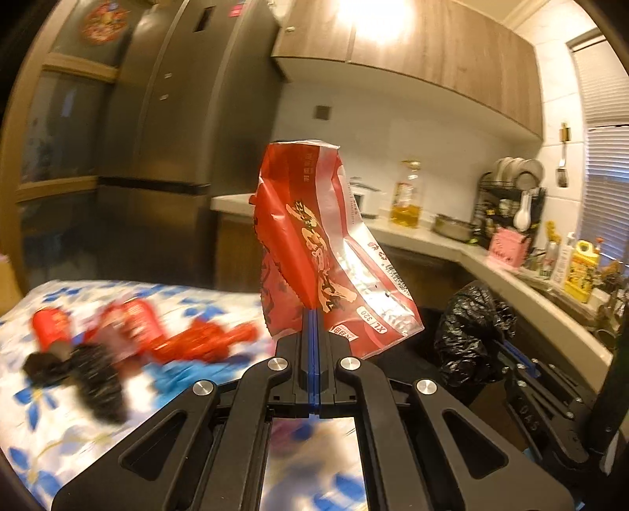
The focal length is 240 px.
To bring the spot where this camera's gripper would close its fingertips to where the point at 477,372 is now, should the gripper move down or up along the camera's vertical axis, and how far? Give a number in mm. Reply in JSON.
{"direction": "down", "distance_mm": 59}

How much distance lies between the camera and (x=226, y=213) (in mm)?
910

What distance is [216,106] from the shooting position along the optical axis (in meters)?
0.690

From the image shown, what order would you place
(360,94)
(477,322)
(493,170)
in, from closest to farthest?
(477,322)
(493,170)
(360,94)

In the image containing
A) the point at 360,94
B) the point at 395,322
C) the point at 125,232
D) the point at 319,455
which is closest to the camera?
the point at 395,322

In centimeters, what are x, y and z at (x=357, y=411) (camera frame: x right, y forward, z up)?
(1.5, 6.8, -5.1)

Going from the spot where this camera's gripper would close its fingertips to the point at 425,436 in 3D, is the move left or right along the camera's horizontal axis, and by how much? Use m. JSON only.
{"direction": "right", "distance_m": 0.033}

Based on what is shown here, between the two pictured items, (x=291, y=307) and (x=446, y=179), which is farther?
(x=446, y=179)

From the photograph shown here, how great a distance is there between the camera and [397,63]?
2.662ft

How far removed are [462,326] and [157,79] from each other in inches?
47.36

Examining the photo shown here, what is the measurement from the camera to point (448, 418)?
0.178ft

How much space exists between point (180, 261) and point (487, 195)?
1.676 m

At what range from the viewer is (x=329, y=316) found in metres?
0.134

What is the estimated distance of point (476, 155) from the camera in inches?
46.46

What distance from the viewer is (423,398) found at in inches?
2.38

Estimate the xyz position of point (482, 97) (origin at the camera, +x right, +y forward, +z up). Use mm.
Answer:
(841, 782, 795)

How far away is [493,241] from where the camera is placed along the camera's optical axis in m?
0.778

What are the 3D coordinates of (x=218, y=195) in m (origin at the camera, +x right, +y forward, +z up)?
(-0.386, 0.920, 0.255)

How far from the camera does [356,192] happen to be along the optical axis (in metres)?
1.052

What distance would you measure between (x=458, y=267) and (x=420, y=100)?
3.180 feet

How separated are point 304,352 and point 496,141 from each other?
1.774 m

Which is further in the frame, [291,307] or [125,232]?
[125,232]

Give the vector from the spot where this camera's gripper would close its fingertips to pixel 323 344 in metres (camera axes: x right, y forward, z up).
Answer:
(0.005, -0.036, -0.001)

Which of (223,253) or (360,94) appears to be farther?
(360,94)

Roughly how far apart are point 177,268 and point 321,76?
1.218 meters

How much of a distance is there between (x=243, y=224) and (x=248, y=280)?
230 millimetres

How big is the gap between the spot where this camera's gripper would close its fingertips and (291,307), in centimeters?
1.4
